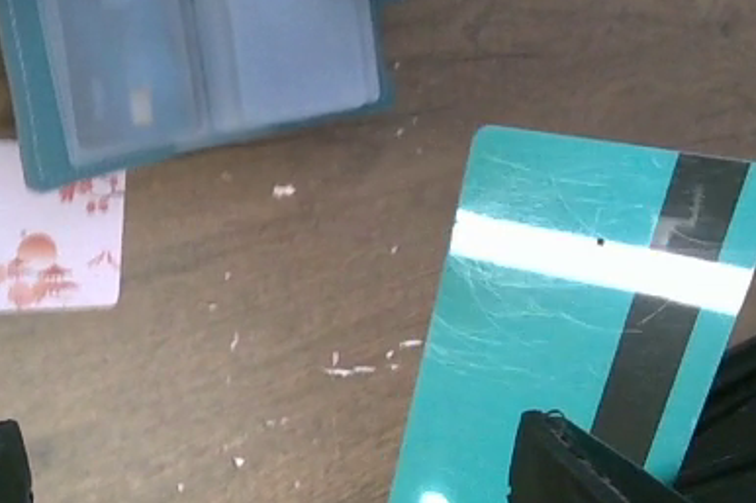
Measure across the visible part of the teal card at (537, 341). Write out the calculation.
Actual size ≈ 5.3 cm
Opposite edges: (434, 317), (710, 381)
Apparent size = sqrt((710 - 434)^2 + (381 - 317)^2) = 283 px
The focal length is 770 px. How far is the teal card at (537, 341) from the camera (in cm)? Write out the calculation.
Depth = focal length * actual size / apparent size = 770 * 5.3 / 283 = 14.4 cm
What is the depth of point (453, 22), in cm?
33.4
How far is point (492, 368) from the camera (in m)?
0.139
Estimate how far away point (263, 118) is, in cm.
27.3
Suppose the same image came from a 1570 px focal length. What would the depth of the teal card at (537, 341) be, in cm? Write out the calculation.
Depth = focal length * actual size / apparent size = 1570 * 5.3 / 283 = 29.4 cm
